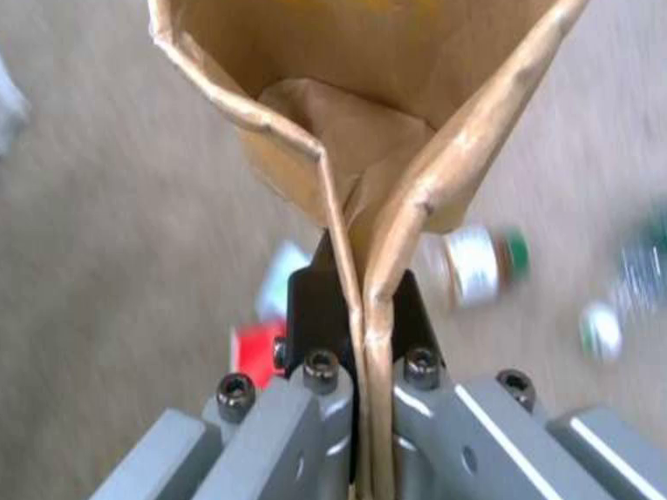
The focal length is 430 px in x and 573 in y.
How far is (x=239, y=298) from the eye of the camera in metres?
0.513

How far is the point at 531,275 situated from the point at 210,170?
43.3 centimetres

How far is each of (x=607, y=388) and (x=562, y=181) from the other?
208 millimetres

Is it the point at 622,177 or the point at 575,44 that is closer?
the point at 622,177

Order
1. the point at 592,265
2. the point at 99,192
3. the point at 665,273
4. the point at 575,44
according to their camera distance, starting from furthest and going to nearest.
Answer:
the point at 575,44 → the point at 99,192 → the point at 592,265 → the point at 665,273

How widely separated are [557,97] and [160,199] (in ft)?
1.895

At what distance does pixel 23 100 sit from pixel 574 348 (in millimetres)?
810

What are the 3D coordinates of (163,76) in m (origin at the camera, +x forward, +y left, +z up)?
(0.691, 0.284, 0.218)

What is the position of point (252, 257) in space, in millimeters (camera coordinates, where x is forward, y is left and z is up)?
(537, 104, -7)

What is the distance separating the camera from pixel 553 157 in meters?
0.586

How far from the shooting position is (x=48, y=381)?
473 millimetres

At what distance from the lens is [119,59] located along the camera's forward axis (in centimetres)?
71.4

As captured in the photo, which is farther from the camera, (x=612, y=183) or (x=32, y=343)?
(x=612, y=183)

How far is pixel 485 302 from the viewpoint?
498 mm

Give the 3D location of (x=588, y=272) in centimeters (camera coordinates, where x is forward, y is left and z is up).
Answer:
(51.2, -29.6, -2.0)

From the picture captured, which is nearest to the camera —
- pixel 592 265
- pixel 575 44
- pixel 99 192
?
pixel 592 265

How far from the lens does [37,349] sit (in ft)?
1.609

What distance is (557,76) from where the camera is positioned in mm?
648

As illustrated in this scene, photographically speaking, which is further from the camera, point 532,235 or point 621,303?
point 532,235

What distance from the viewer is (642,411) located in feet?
1.459

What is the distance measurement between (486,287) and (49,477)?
49.3cm

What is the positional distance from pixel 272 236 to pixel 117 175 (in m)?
0.254

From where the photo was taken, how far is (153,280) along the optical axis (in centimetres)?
52.7
